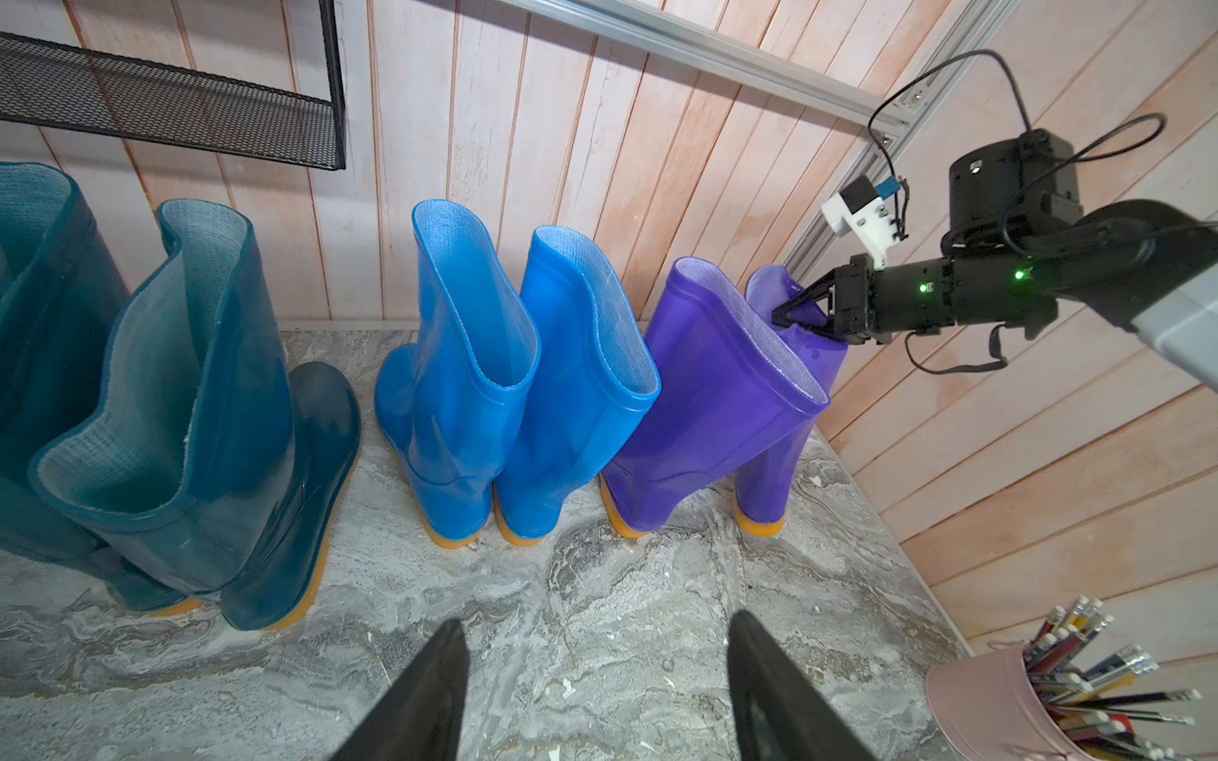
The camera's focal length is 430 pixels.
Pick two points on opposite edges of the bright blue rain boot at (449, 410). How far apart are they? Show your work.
Physical size ≈ 25.6 cm
Opposite edges: (425, 523), (487, 232)
Size in pixels = √((487 − 425)² + (523 − 232)²) = 298 px
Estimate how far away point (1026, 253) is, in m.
0.313
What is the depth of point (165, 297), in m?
0.201
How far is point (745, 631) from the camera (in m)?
0.086
